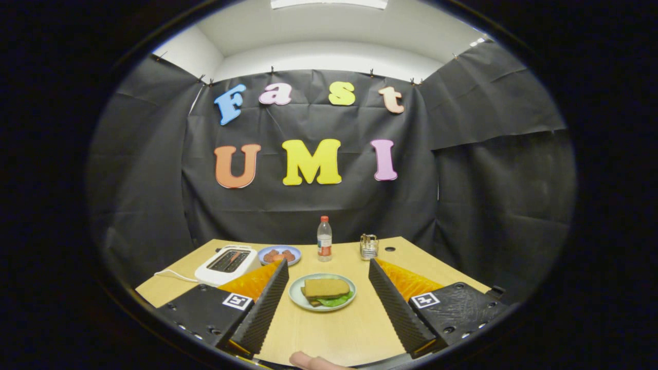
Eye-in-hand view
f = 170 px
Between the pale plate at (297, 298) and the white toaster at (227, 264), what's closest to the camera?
The white toaster

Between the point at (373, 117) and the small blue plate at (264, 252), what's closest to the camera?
The small blue plate at (264, 252)

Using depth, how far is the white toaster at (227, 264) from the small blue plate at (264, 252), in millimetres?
422 mm

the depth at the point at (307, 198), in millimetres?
996 mm

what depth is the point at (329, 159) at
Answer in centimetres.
102.0 cm

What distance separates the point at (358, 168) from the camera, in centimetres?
104.1 cm

